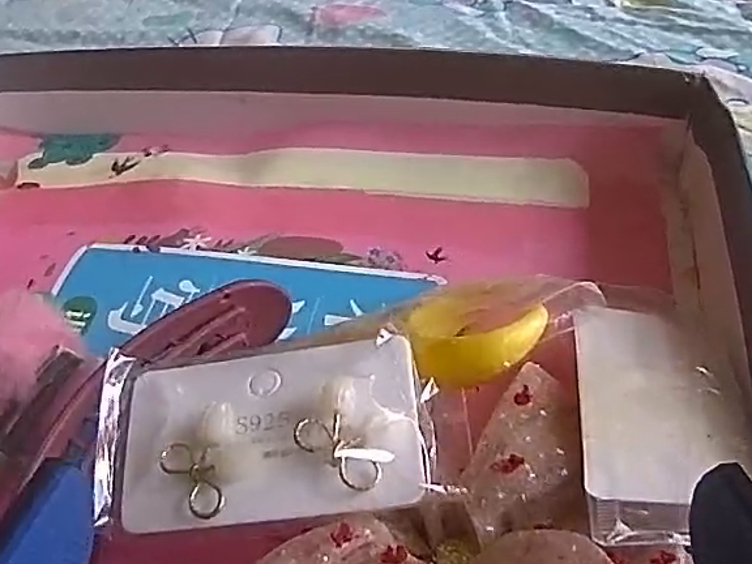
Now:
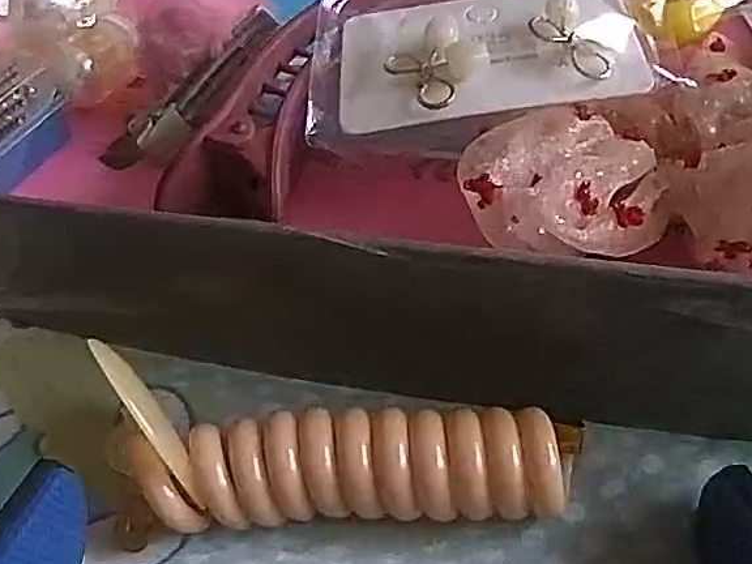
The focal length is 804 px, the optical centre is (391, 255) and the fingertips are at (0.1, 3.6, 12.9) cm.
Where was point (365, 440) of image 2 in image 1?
out of view
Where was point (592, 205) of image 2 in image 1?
out of view
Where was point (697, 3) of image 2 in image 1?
[508, 332]
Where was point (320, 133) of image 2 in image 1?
[105, 525]
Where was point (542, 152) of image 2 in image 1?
out of view
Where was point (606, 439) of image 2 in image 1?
out of view
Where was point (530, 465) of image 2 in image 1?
out of view
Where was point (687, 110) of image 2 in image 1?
[462, 511]
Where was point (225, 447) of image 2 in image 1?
out of view
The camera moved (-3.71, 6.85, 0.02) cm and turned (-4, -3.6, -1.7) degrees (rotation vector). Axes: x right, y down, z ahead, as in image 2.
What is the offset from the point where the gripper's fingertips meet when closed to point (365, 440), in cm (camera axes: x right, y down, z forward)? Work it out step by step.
Match in image 1: out of view, so can't triangulate
Depth ≈ 11.5 cm
Right of the camera = (x - centre x) × depth / focal length = (365 - 391) × 11.5 / 804 = -0.4 cm
Down from the camera = (y - centre y) × depth / focal length = (440 - 255) × 11.5 / 804 = 2.6 cm
From the fingertips = (right, down, depth) - fingertips = (-0.4, 2.6, 11.5) - (0.1, 3.6, 12.9) = (-0.5, -1.0, -1.4) cm
Would the fingertips close on that exact spot? maybe
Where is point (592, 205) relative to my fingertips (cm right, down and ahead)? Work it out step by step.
Match in image 1: out of view, so can't triangulate
Depth ≈ 12.3 cm
Right of the camera = (x - centre x) × depth / focal length = (592 - 391) × 12.3 / 804 = 3.1 cm
Down from the camera = (y - centre y) × depth / focal length = (205 - 255) × 12.3 / 804 = -0.8 cm
From the fingertips = (right, down, depth) - fingertips = (3.1, -0.8, 12.3) - (0.1, 3.6, 12.9) = (3.0, -4.4, -0.6) cm
Would the fingertips close on that exact spot? no
